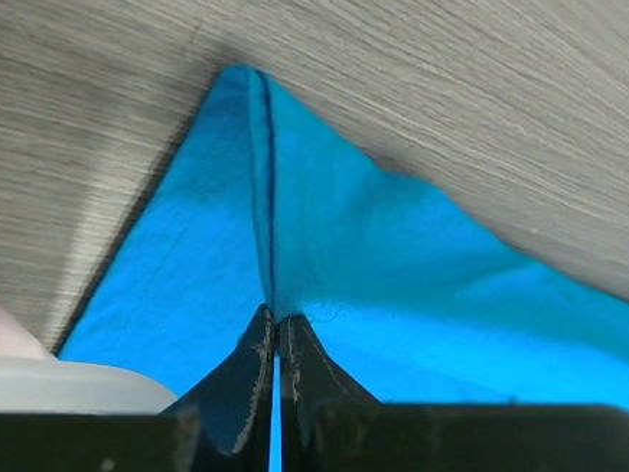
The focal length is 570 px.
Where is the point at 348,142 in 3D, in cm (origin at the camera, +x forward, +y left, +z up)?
(24.8, -1.5, 4.1)

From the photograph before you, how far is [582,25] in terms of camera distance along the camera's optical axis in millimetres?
298

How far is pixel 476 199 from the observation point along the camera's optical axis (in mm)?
315

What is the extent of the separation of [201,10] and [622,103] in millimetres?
271

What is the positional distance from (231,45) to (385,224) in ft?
0.351

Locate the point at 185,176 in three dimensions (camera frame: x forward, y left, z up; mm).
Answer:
(215, 49, 22)

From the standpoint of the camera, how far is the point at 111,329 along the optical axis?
22.7cm

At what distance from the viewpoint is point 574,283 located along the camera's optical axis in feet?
1.304

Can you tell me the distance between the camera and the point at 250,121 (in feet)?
0.687

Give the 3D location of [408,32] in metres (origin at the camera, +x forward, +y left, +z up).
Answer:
(0.243, -0.040, 0.087)

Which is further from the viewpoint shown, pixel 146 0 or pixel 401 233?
pixel 401 233

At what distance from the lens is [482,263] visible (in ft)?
1.043

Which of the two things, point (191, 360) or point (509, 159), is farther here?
point (509, 159)

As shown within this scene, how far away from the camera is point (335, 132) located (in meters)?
0.245

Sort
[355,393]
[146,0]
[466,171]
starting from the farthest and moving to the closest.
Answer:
[466,171], [146,0], [355,393]

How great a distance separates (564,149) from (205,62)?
0.750 ft

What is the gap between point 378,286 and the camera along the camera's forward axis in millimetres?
269

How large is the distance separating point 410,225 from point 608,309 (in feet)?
0.776

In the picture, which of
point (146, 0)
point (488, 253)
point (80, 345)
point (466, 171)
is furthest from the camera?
point (488, 253)

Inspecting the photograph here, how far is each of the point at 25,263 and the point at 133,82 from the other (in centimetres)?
7.6

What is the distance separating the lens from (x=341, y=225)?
246 millimetres

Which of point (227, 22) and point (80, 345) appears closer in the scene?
point (227, 22)
